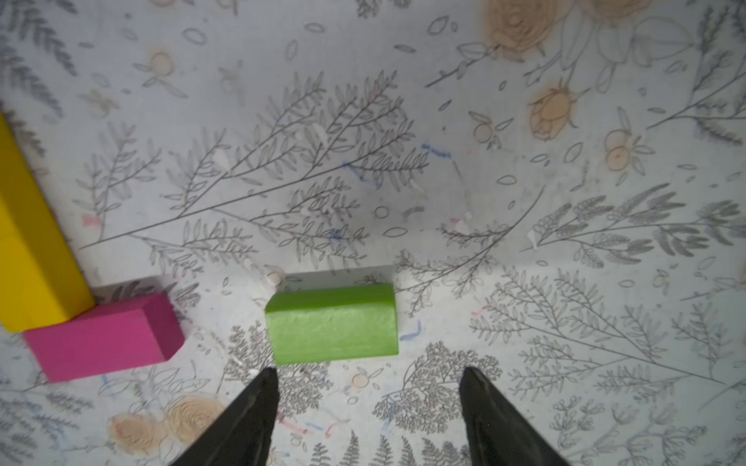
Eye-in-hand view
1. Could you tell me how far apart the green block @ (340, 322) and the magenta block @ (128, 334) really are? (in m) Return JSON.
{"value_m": 0.099}
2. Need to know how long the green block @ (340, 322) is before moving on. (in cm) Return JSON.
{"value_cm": 6.0}
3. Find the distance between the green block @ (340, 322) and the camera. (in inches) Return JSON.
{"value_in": 4.7}
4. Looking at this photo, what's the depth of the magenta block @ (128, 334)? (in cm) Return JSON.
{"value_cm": 12.1}
